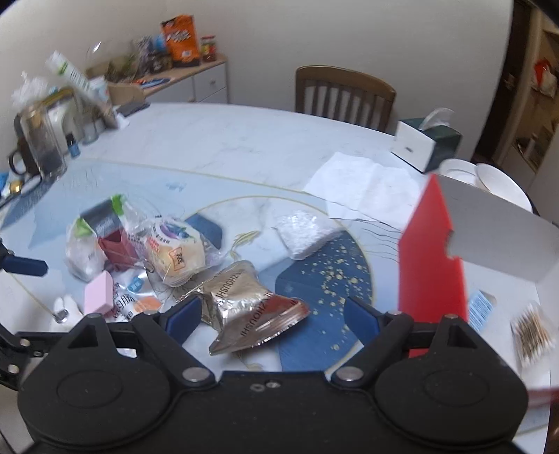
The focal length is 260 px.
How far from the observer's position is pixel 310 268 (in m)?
0.277

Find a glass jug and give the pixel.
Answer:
(42,140)

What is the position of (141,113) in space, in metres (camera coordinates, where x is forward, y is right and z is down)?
(0.602, -0.371, -0.352)

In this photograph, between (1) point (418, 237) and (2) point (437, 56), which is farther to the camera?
(2) point (437, 56)

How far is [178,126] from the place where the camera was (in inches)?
20.52

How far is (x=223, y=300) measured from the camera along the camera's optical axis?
0.195 m

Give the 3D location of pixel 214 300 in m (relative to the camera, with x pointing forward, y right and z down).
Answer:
(0.196, -0.046, 0.048)

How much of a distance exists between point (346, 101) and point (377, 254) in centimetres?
100.8

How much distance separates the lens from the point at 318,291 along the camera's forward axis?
257 millimetres

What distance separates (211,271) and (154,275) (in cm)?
6.2

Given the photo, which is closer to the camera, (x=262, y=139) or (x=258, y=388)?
(x=258, y=388)

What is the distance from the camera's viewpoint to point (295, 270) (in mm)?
273

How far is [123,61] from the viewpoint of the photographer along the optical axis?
71.4 centimetres

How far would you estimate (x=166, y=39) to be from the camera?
844mm

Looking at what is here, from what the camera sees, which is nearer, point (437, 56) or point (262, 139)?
point (262, 139)

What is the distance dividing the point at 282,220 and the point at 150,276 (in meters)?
0.157

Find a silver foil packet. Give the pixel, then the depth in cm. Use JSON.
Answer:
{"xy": [250, 311], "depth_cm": 19.6}

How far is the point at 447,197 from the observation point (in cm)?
23.5

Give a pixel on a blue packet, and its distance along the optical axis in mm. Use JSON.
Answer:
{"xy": [479, 309], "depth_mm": 200}

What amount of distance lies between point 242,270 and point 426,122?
41.2 cm
